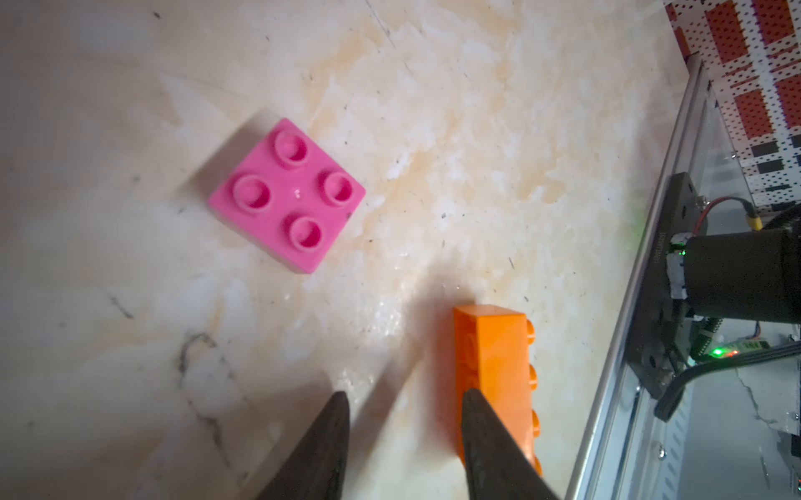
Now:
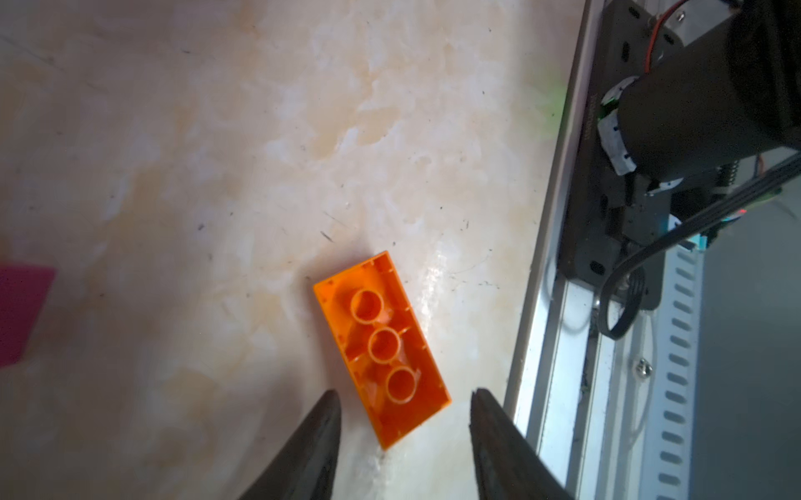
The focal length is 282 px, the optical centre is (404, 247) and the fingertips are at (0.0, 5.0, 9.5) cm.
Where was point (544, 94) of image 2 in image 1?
[635, 218]
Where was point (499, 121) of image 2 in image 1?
[612, 224]
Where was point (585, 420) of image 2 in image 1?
[619, 482]
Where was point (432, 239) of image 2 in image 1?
[565, 295]
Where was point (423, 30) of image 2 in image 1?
[587, 136]
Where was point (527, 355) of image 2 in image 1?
[598, 412]
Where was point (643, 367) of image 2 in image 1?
[661, 451]
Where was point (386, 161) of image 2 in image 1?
[552, 221]
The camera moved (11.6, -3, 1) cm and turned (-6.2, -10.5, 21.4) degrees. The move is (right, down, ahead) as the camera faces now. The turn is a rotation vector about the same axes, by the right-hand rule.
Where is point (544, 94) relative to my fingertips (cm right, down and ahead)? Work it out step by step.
In image 1: (635, 218)
Lens distortion: small
With the camera's turn undone = (635, 218) rotated by (6.2, 10.5, -21.4) degrees = (707, 65)
Parallax in x = 707 - 544 = 163 px
Pixels from centre = 707 - 404 = 303 px
Depth = (focal length · move right - pixels from centre · move ahead) / parallax = (282 · 11.6 - 303 · 1) / 163 = (3271.2 - 303) / 163 = 2968.2 / 163 = 18.2 cm
Right of the camera ≈ 9.1 cm
Down from the camera ≈ -9.2 cm
From the fingertips = (right, down, depth) - fingertips = (9.1, -9.2, 18.2) - (0.0, 5.0, 9.5) = (9.1, -14.2, 8.7) cm
Between the fingers? no
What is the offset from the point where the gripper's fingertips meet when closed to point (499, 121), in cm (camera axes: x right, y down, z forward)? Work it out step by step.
In image 1: (612, 224)
Lens distortion: small
With the camera's turn undone = (612, 224) rotated by (6.2, 10.5, -21.4) degrees = (678, 85)
Parallax in x = 678 - 499 = 179 px
Pixels from centre = 678 - 404 = 274 px
Depth = (focal length · move right - pixels from centre · move ahead) / parallax = (282 · 11.6 - 274 · 1) / 179 = (3271.2 - 274) / 179 = 2997.2 / 179 = 16.7 cm
Right of the camera ≈ 5.7 cm
Down from the camera ≈ -7.0 cm
From the fingertips = (right, down, depth) - fingertips = (5.7, -7.0, 16.7) - (0.0, 5.0, 9.5) = (5.7, -12.0, 7.2) cm
Between the fingers? no
